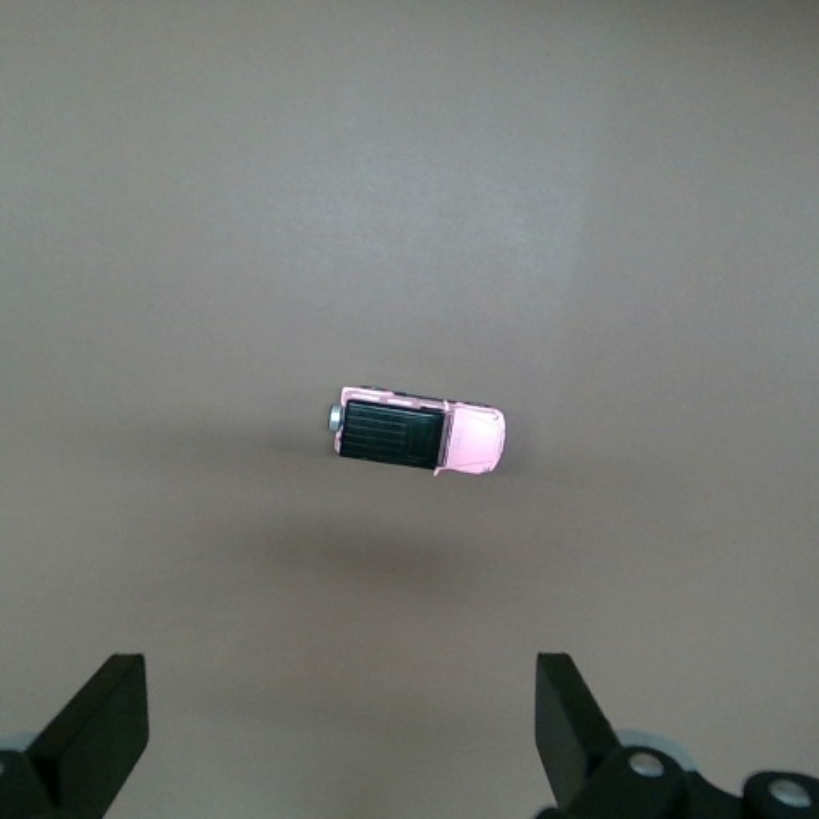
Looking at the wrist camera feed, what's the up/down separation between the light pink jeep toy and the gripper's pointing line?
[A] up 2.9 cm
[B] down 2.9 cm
A
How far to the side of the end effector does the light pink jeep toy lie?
right 0.8 cm
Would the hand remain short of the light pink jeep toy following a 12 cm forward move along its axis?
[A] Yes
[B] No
A
